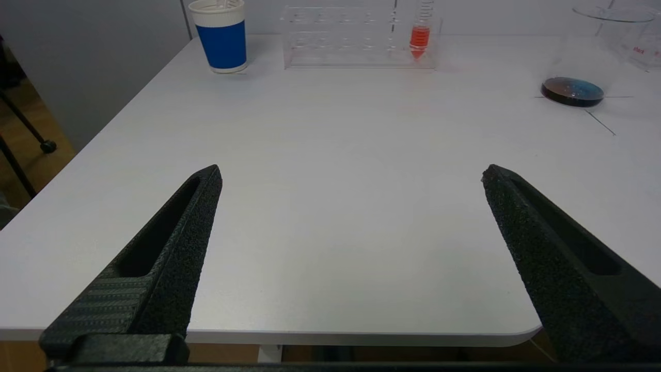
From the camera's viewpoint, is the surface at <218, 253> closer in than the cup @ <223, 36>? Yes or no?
Yes
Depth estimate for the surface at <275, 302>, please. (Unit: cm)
About 22.4 centimeters
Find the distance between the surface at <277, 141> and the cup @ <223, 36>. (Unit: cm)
About 21.4 centimeters
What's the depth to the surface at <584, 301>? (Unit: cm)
About 7.1 centimeters
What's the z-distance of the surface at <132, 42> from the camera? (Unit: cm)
About 71.5 centimeters
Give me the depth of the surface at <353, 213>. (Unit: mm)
About 288 millimeters
